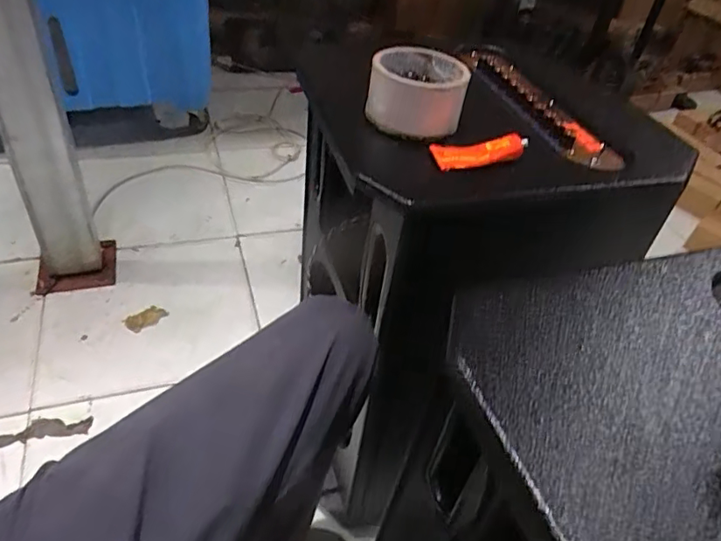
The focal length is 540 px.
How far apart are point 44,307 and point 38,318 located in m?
0.027

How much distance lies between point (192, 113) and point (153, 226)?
461mm

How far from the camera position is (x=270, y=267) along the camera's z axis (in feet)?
3.857

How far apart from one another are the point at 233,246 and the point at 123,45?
0.536 metres

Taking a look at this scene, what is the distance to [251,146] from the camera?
171.9 centimetres

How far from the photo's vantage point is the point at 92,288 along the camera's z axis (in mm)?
1067

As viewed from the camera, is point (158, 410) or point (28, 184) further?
point (28, 184)

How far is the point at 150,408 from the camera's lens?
42.2 cm

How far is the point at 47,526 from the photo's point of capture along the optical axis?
35.3cm

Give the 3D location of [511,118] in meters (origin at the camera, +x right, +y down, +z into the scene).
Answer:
(0.168, -0.169, 0.602)

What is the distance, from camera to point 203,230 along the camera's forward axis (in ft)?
4.161

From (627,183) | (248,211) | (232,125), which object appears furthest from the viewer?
(232,125)

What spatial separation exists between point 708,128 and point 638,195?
5.789ft

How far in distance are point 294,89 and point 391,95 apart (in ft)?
3.725

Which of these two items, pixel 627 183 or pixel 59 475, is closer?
pixel 59 475

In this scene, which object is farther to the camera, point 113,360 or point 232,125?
point 232,125

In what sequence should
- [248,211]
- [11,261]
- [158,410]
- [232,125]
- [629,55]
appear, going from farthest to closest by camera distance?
[629,55]
[232,125]
[248,211]
[11,261]
[158,410]

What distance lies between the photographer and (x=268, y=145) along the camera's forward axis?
163.8 cm

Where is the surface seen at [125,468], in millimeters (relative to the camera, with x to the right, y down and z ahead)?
(-166, 140, 382)

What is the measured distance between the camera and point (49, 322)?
3.277 ft

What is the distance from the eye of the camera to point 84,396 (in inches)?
35.88

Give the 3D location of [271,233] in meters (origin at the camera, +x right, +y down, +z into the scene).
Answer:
(-0.205, -0.084, 1.242)

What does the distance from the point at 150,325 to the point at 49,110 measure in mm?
416
